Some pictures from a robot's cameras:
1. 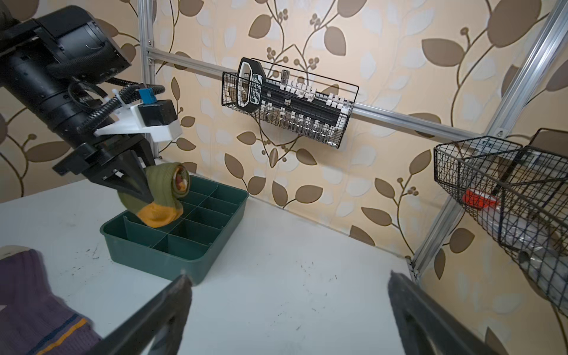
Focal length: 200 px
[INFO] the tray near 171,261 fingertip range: 41.4 cm
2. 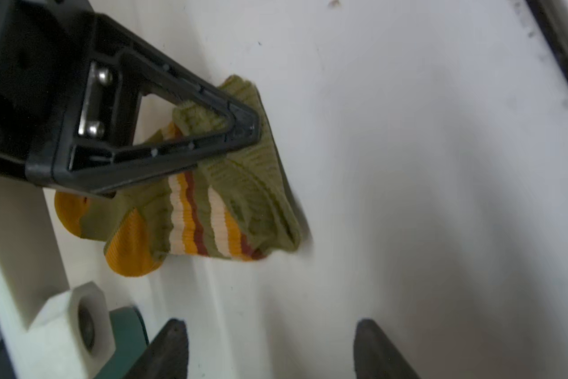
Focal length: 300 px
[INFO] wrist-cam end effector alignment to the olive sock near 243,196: Left 1.2 cm, up 1.9 cm
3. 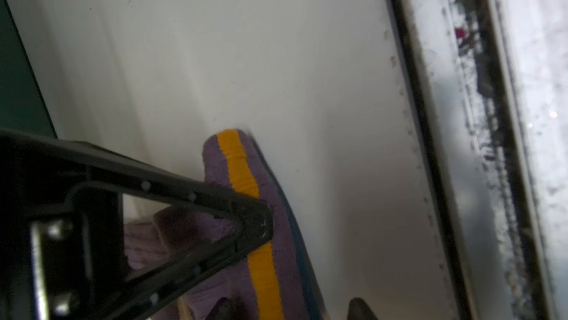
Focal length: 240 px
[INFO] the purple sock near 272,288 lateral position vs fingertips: Left 0.7 cm
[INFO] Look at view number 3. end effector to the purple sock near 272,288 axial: 0.6 cm
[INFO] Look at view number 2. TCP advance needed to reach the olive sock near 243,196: 4.9 cm
